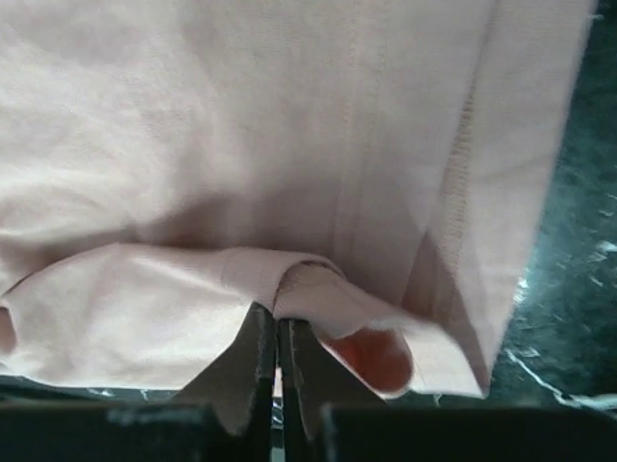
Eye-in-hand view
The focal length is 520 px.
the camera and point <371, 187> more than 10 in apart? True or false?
false
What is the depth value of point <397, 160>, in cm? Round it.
Approximately 13 cm.
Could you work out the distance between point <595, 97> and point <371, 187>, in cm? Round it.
6 cm or so.
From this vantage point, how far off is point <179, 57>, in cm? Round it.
Approximately 12 cm.
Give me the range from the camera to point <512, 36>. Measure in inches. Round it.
Close to 4 in.
